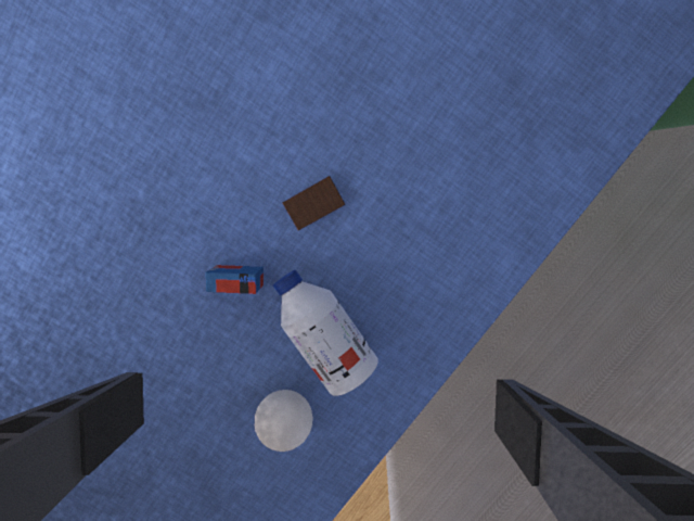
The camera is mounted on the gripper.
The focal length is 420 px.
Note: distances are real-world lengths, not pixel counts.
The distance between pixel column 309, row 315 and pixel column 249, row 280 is 7.8 cm.
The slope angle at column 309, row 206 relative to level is 0°.
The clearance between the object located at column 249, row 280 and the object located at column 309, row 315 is 1.8 cm.
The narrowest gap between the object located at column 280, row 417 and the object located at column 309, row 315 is 3.4 cm.
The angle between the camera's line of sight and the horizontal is 78°.
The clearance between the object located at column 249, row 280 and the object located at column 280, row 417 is 12.1 cm.
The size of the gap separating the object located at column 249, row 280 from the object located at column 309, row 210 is 6.0 cm.
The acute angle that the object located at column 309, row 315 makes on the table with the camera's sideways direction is 56°.
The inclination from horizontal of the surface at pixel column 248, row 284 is 1°.
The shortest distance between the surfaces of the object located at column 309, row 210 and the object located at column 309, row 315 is 4.3 cm.
